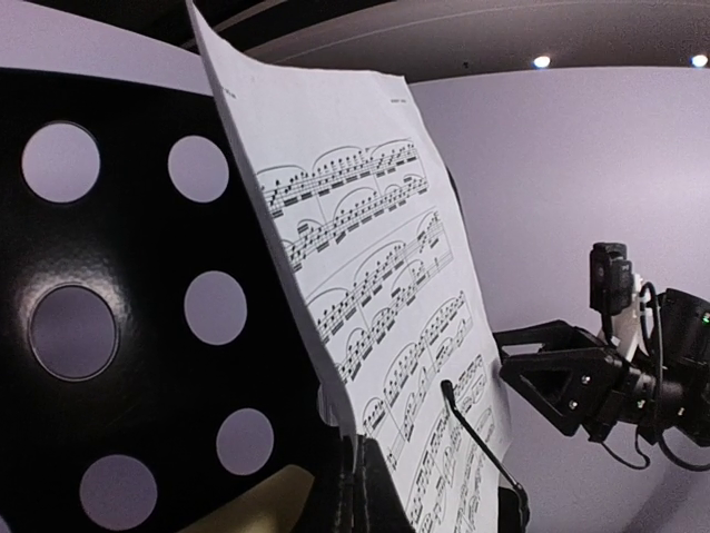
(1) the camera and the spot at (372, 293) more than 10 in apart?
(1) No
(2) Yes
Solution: 1
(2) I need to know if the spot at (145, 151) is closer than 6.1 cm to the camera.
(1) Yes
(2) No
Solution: 2
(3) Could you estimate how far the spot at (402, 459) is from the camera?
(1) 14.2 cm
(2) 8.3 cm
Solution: 1
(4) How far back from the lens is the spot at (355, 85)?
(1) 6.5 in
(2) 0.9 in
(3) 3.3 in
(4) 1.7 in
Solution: 1
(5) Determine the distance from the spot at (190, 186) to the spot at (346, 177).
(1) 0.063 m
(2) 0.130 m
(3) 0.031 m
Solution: 1
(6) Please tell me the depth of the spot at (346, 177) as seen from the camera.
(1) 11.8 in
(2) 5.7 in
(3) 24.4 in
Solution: 2
